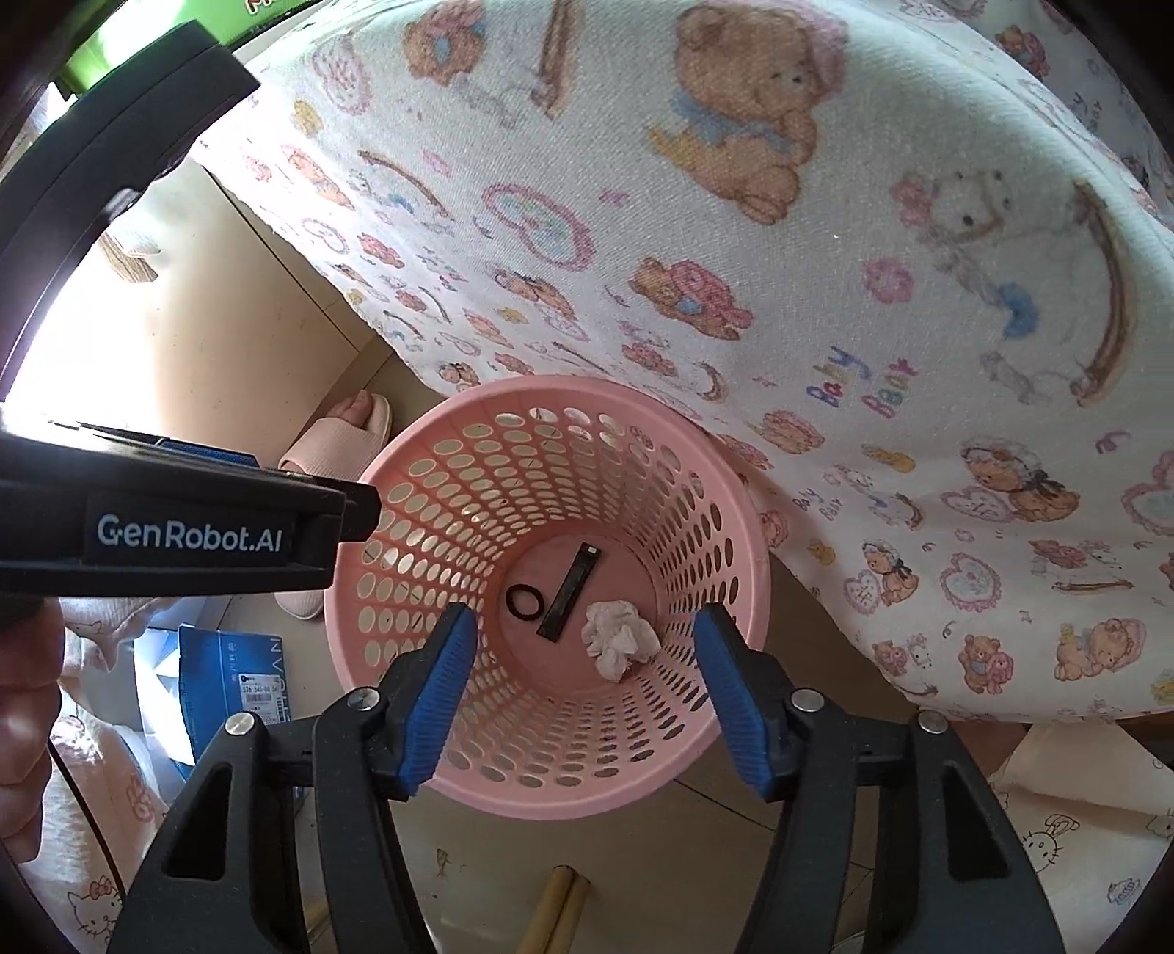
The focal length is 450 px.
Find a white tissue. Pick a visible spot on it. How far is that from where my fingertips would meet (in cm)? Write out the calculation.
Where the fingertips would meet: at (590, 618), depth ≈ 12.9 cm
White tissue: at (617, 637), depth ≈ 39.8 cm
Ahead = object depth - fingertip depth = 39.8 - 12.9 = 26.9 cm
Right of the fingertips ≈ 2.7 cm
Down from the fingertips ≈ 9.4 cm
Straight-line distance = √(ahead² + right² + down²) = √(26.9² + 2.7² + 9.4²) = 28.6 cm
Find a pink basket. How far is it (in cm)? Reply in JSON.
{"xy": [515, 472], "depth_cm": 33.3}
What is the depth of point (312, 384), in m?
0.43
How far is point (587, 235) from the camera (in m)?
0.10
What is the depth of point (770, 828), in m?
0.33
